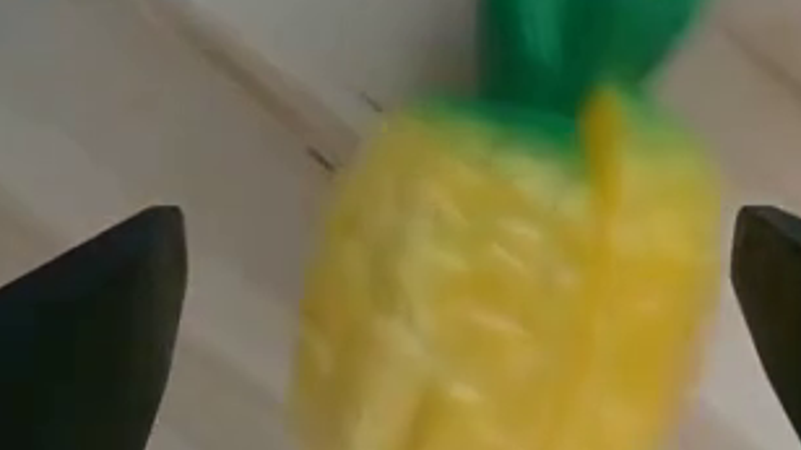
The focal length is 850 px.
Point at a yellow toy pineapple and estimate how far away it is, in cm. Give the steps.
Pixel: (516, 282)
Edge pixels: (365, 152), (716, 266)
Span in pixels = √((716 - 365)² + (266 - 152)²) = 369 px
True span ≈ 4.3 cm
Distance = focal length × true span / span in pixels = 850 × 4.3 / 369 = 9.9 cm
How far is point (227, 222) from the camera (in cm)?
13.7
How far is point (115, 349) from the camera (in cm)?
8.4
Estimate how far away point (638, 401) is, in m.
0.095
